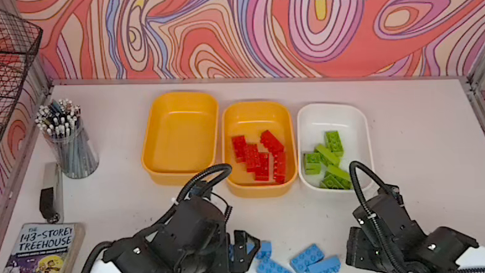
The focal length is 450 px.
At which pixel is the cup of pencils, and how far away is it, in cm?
(60, 122), 91.5 cm
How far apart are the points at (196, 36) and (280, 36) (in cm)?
22.1
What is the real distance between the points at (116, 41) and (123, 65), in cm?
7.9
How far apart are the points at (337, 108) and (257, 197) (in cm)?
30.2
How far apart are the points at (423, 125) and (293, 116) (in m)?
0.35
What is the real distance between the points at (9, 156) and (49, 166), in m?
0.15
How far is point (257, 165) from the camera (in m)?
1.01
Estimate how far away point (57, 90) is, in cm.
124.0
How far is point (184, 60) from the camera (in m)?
1.24
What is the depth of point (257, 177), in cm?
102.6
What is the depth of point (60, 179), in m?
1.03
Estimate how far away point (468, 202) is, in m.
1.00
